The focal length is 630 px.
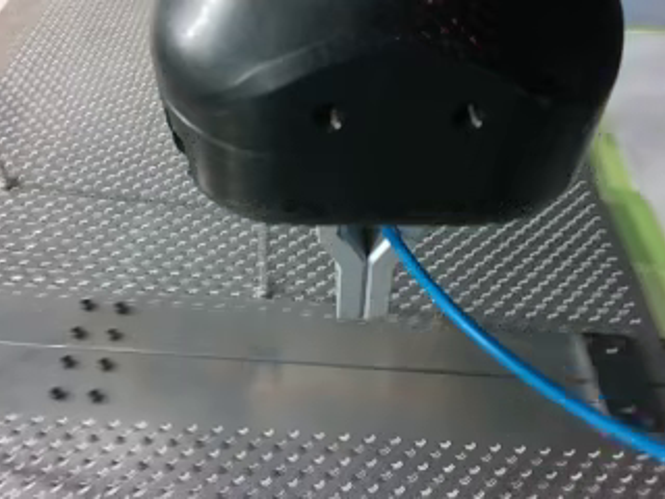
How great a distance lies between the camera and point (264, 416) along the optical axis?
50.6 centimetres

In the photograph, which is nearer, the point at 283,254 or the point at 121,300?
the point at 121,300

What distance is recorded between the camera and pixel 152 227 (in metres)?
0.635

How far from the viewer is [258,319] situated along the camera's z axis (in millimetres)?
571

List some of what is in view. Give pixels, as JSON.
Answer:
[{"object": "thin blue cable", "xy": [510, 369]}]

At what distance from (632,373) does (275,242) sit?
1.159 feet

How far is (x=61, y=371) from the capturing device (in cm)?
51.6

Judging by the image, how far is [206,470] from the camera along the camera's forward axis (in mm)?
471

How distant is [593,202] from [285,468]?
0.470 m

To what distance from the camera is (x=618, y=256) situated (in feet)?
2.211

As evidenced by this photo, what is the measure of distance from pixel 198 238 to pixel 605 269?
416 millimetres

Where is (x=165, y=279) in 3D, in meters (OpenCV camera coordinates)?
(-0.158, 0.028, 0.591)

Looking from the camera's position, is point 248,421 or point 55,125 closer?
point 248,421

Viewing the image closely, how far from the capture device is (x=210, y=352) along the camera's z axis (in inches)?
21.33

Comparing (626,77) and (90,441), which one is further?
(626,77)

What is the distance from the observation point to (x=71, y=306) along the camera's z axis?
560 millimetres

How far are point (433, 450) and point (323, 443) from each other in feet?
0.286

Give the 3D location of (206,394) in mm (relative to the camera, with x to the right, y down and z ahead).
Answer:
(-103, 119, 515)
